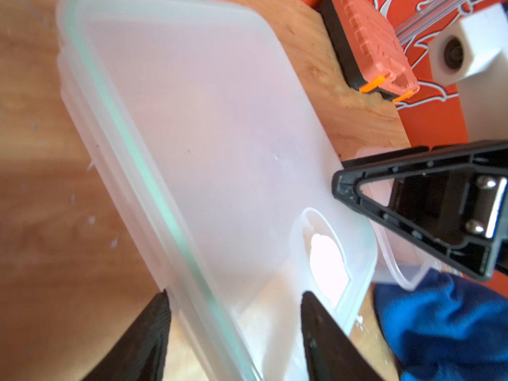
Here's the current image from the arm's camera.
### Give the lateral move that would center the gripper on the blue cloth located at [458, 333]. Report lengths in centimeters. Reply in plain English.
Measured left/right from the fingertips, the blue cloth sits 23.3 cm to the right.

### Report the distance the blue cloth lies ahead of the fingertips along the gripper's heading. Report lengths in centimeters. Reply in plain English.
The remaining forward travel before the fingers are even with the blue cloth is 7.2 cm.

### Give the up/down error between the gripper's forward axis and the blue cloth, measured in the wrist camera view. Report lengths in centimeters. Reply in plain English.
The TCP, moving up or down in the tool frame to center on the blue cloth, needs to go 14.7 cm down.

